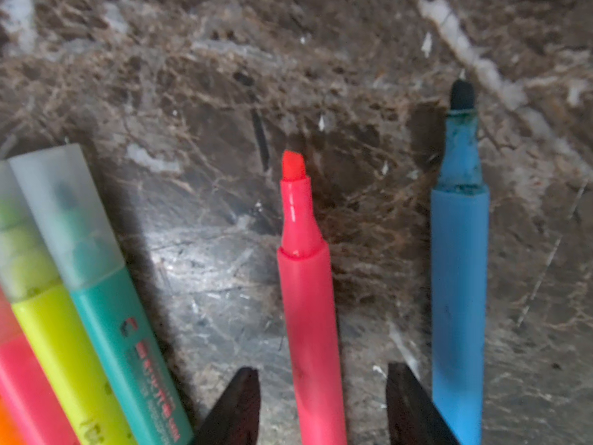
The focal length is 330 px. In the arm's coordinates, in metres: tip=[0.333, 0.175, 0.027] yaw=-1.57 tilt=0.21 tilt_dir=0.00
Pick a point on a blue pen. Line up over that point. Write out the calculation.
Blue pen: at (459, 286)
Spot straight below the gripper: (323, 381)
Offset right in the image ≈ 0.038 m
Offset up in the image ≈ 0.028 m
Image right, in the arm's axes = (cos(yaw), sin(yaw)) = (cos(-1.57), sin(-1.57)) = (0.001, -1.000)
Image up, in the arm's axes = (-sin(yaw), cos(yaw)) = (1.000, 0.001)
Move = offset right * image right + offset up * image up = 0.038 * (0.001, -1.000) + 0.028 * (1.000, 0.001) = (0.028, -0.038) m
New position = tip + move = (0.333, 0.175) + (0.028, -0.038) = (0.361, 0.137) m
Distance to move = sqrt(0.028^2 + (-0.038)^2) = 0.047 m
Lined up before moving (within 0.02 m)? 0.047 >= 0.02, so no
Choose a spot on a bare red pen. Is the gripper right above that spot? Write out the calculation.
Bare red pen: at (309, 311)
Spot straight below the gripper: (323, 381)
Offset right in the image ≈ -0.004 m
Offset up in the image ≈ 0.022 m
Image right, in the arm's axes = (cos(yaw), sin(yaw)) = (cos(-1.57), sin(-1.57)) = (0.001, -1.000)
Image up, in the arm's axes = (-sin(yaw), cos(yaw)) = (1.000, 0.001)
Move = offset right * image right + offset up * image up = -0.004 * (0.001, -1.000) + 0.022 * (1.000, 0.001) = (0.022, 0.004) m
New position = tip + move = (0.333, 0.175) + (0.022, 0.004) = (0.355, 0.179) m
Distance to move = sqrt(0.022^2 + 0.004^2) = 0.022 m
Lined up (within 0.02 m)? 0.022 >= 0.02, so no
